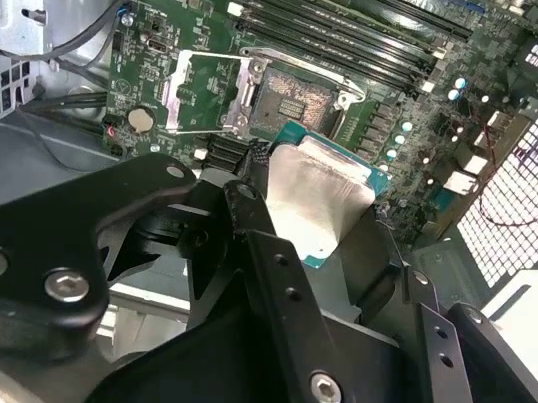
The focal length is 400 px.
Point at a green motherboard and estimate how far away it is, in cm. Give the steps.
Position in the image: (391, 67)
Opposite edges: (131, 22), (479, 132)
Size in pixels = sqrt((479 - 131)**2 + (132 - 22)**2) = 365 px
Physical size ~ 27.9 cm
Depth = focal length * physical size / size in pixels = 400 * 27.9 / 365 = 30.6 cm
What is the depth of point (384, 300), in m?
0.112
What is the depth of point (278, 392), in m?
0.061
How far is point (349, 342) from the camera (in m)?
0.081
